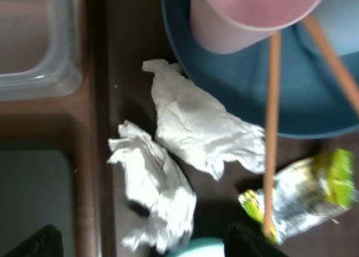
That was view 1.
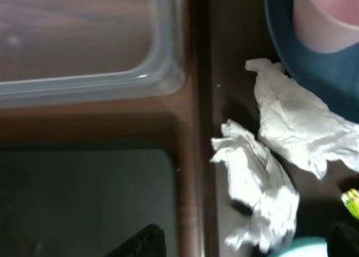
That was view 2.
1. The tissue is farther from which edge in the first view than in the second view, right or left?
Right
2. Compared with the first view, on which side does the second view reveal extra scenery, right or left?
Left
